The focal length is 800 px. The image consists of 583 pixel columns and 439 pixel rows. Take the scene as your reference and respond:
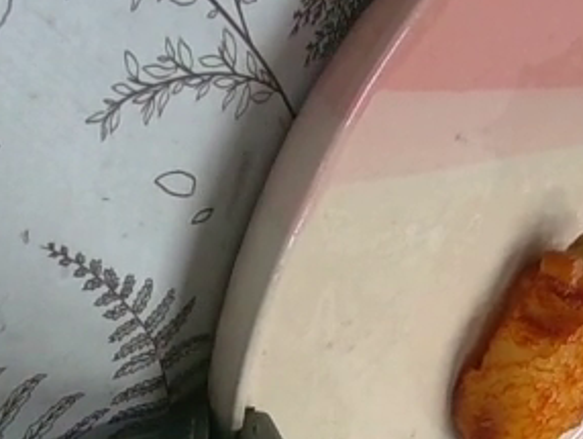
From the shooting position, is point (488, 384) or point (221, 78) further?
point (488, 384)

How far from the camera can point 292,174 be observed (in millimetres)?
125

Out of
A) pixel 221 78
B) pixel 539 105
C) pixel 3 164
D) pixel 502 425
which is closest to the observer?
pixel 3 164

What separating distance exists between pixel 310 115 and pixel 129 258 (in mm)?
35

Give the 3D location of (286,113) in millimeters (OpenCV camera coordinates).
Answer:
(-1, -17, 131)

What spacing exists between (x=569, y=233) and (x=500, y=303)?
0.03 m

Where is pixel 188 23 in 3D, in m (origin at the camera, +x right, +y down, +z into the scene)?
(-0.013, -0.025, 0.107)

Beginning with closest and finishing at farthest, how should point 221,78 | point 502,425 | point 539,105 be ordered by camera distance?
point 221,78, point 539,105, point 502,425

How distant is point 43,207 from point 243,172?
37mm

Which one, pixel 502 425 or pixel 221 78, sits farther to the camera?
pixel 502 425

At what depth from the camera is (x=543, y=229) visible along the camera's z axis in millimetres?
192

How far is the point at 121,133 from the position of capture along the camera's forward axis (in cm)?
10.6

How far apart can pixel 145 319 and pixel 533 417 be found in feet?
0.36

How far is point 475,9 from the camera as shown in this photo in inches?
5.57

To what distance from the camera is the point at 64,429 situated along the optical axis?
0.12m

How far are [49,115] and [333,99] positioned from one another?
0.147ft

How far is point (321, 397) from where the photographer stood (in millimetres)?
160

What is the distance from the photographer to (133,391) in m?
0.13

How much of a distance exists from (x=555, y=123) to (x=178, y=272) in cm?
9.2

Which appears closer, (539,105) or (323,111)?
(323,111)

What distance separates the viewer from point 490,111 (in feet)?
0.52

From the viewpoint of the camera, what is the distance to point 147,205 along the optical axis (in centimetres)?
11.5

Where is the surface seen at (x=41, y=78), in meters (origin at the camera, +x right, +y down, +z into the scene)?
(-0.029, -0.016, 0.093)
